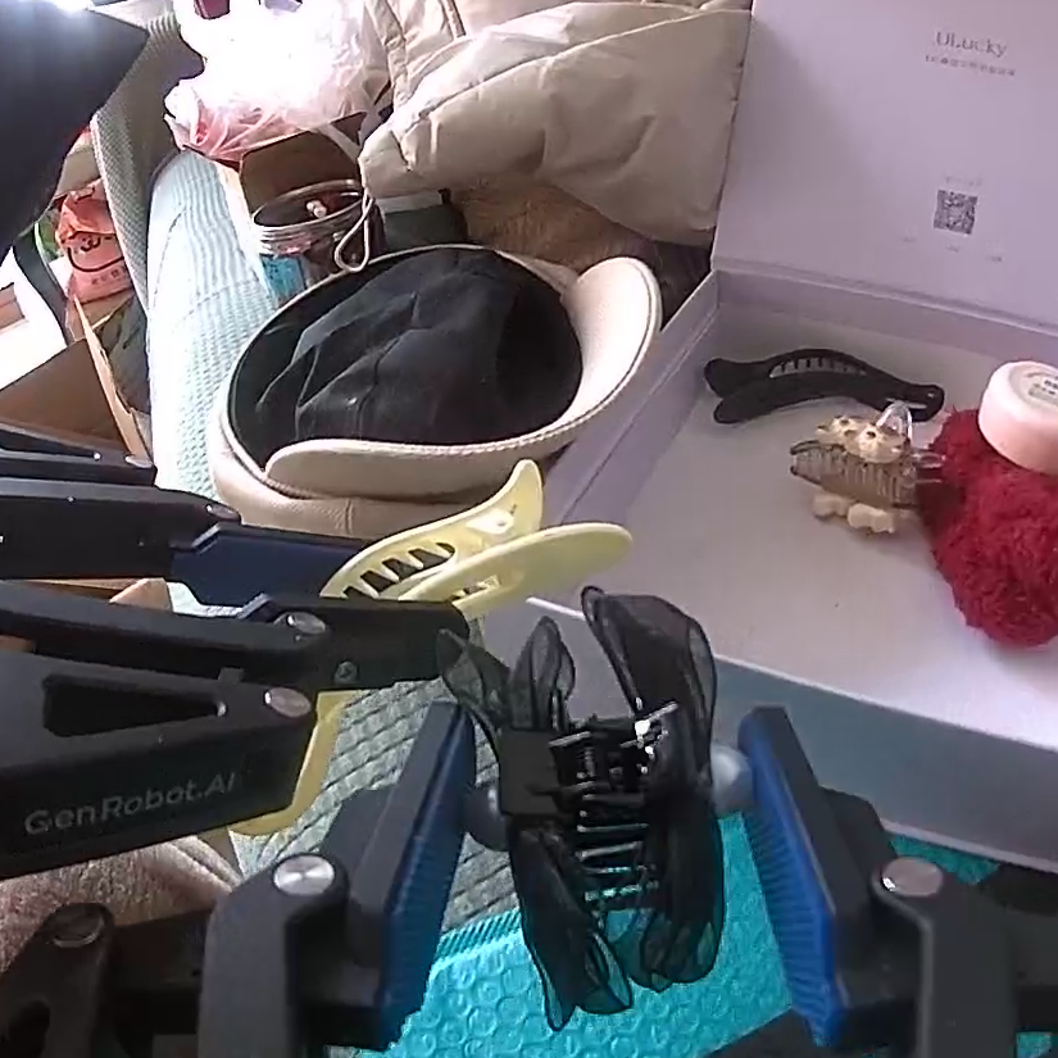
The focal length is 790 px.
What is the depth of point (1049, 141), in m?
0.29
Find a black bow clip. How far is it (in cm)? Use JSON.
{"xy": [608, 785], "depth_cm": 10.2}
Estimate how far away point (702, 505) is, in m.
0.32
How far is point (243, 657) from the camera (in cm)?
11.5
